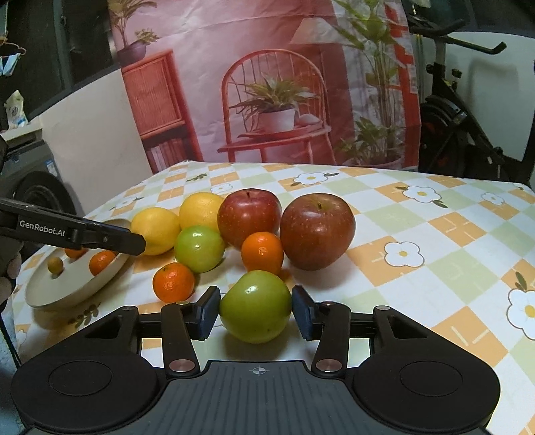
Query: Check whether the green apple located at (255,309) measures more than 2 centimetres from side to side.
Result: Yes.
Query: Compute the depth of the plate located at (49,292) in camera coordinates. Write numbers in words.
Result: Twenty-five centimetres.
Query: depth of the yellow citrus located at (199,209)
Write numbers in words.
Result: Twenty-six centimetres.
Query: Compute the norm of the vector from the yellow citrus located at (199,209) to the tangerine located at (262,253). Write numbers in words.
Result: Ten centimetres.
